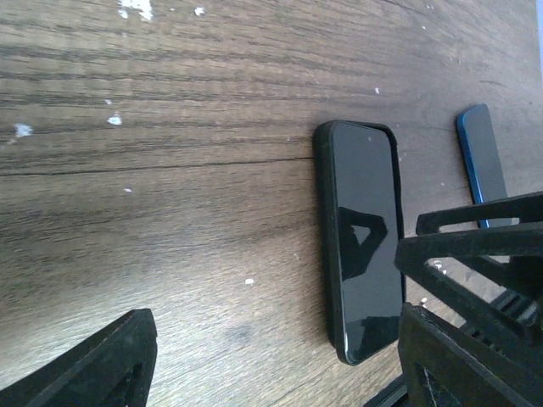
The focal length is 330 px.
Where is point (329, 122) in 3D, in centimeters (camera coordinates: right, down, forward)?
(3.4, -5.3, 20.9)

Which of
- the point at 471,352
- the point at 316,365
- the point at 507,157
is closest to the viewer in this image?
the point at 471,352

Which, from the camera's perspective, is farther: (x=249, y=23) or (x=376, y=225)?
(x=376, y=225)

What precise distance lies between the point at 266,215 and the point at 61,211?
99mm

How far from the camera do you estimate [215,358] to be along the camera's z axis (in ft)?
0.546

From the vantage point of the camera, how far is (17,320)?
4.71 inches

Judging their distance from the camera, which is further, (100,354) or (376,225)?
(376,225)

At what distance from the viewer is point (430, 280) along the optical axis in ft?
0.504

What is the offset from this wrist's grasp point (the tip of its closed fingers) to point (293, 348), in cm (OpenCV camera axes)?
(1.0, 5.0, 10.2)

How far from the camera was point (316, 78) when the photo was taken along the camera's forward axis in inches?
8.48

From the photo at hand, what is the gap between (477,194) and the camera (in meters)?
0.340

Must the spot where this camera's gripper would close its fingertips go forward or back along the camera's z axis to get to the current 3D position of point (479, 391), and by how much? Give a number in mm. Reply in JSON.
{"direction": "back", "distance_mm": 36}

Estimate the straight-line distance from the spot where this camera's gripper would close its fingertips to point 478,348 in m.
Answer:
0.050

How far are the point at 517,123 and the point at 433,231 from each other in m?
0.333

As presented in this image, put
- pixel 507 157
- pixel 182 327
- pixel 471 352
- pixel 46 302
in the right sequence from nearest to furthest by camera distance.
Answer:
pixel 471 352, pixel 46 302, pixel 182 327, pixel 507 157

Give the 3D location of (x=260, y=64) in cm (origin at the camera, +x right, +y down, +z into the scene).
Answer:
(-0.8, -8.1, 18.9)

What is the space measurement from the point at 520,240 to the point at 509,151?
36.5cm

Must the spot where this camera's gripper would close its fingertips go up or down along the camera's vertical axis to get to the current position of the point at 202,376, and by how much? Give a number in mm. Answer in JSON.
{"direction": "down", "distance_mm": 49}

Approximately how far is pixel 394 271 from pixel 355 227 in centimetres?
5.3

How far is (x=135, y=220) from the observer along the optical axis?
0.477ft

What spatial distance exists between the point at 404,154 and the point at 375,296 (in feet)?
0.402

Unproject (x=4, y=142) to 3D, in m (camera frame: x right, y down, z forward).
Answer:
(-0.098, -0.023, 0.119)

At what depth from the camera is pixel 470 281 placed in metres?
0.342

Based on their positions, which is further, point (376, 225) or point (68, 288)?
point (376, 225)

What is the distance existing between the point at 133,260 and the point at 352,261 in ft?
0.423

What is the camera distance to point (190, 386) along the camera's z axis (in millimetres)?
158

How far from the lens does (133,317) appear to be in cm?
8.4
